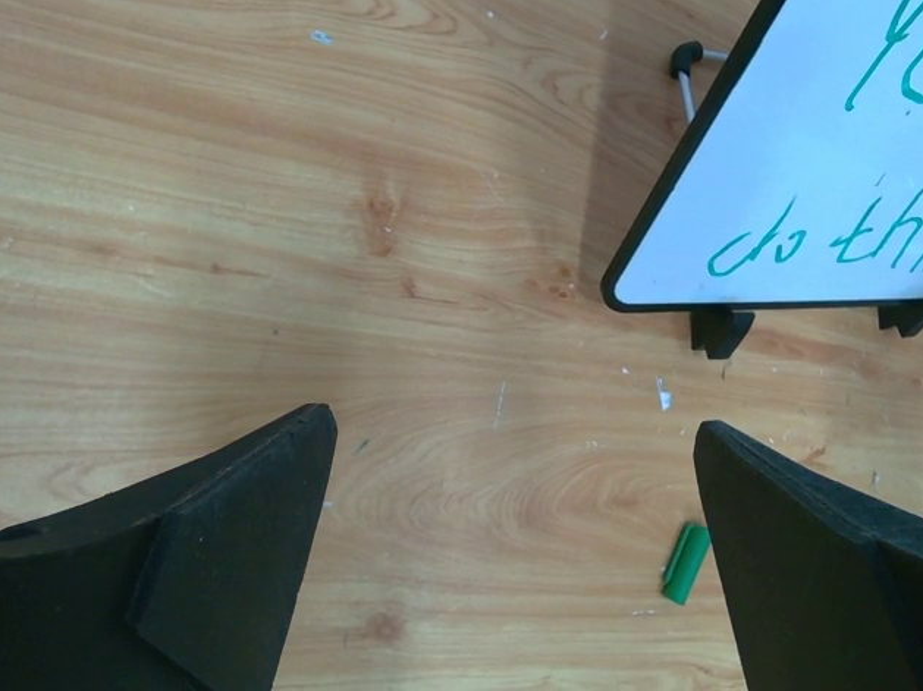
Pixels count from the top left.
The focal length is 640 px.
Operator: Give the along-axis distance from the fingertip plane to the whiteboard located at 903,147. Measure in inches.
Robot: Looks like 5.8 in.
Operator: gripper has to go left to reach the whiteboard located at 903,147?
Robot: no
